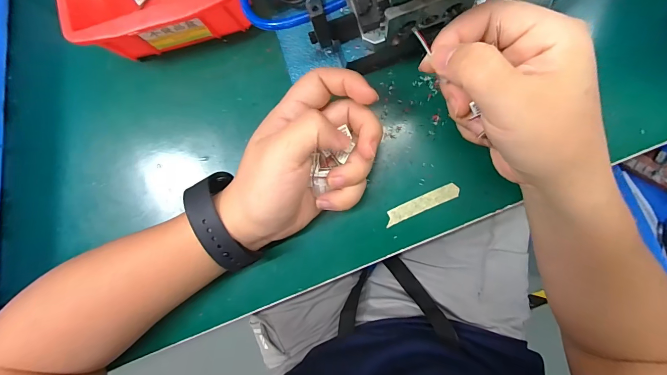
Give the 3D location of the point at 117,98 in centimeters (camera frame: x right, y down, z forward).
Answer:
(-19.6, -8.1, 30.6)

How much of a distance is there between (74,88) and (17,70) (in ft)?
0.220

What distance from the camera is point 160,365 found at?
40.49 inches

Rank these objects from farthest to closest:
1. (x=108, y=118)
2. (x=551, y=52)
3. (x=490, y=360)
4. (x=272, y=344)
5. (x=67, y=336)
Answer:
(x=272, y=344)
(x=490, y=360)
(x=108, y=118)
(x=67, y=336)
(x=551, y=52)

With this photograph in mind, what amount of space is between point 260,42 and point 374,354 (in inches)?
13.82

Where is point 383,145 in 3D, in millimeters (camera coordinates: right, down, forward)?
(42, -35, 283)

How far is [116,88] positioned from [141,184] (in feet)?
0.291

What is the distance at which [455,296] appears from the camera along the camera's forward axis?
45.2cm

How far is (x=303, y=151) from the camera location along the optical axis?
22.2cm

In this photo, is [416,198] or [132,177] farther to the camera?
[132,177]

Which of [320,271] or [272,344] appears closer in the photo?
[320,271]

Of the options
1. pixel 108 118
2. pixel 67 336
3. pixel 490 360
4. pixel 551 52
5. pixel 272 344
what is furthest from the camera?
pixel 272 344

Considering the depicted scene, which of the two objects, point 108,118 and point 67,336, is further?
point 108,118

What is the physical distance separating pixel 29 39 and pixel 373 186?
349 mm

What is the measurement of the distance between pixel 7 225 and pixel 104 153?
0.391 feet

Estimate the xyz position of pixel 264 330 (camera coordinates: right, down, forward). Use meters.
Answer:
(-0.099, 0.206, 0.486)

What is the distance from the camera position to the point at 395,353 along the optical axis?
1.285 feet

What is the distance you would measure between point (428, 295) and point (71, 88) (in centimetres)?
46.7

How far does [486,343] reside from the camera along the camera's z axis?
0.435 meters

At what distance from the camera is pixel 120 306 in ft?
0.779

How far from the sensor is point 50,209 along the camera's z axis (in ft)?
1.029

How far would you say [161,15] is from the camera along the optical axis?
9.58 inches

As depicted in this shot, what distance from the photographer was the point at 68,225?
30.9 cm
